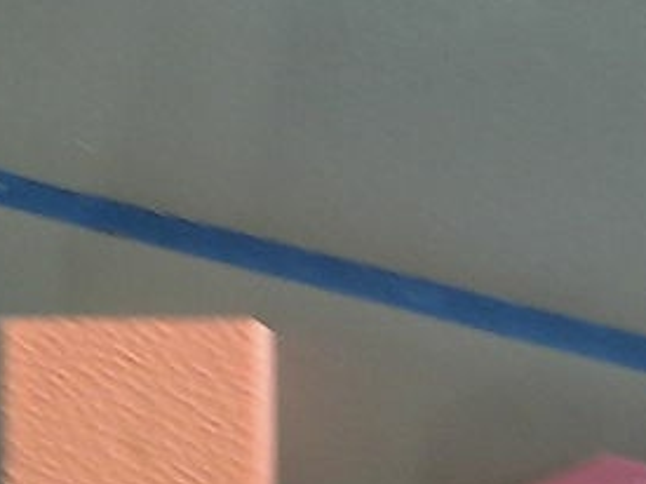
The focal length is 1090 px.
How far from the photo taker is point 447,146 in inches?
12.27

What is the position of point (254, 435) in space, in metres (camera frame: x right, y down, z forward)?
(-0.015, 0.044, 0.243)

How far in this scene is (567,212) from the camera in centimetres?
31.0

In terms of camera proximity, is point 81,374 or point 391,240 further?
point 391,240

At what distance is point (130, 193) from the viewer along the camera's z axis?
0.309 metres

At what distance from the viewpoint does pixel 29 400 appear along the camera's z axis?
0.243 m

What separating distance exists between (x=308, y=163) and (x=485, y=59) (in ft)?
0.187

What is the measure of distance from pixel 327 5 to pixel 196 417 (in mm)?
131

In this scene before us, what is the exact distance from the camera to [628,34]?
0.316 m

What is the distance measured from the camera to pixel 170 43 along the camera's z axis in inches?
12.35

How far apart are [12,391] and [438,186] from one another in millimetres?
133

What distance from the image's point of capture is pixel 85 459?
24.1 centimetres

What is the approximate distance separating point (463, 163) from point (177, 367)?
0.111m

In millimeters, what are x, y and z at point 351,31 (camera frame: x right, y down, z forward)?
(8, -59, 315)

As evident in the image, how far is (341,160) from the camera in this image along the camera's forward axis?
0.311m

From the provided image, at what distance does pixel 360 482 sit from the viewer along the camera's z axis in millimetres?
300

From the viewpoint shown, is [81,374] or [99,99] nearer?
[81,374]

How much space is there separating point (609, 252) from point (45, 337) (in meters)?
0.158

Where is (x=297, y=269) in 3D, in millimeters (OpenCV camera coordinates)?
(-7, 8, 308)

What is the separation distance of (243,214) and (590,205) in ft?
0.319
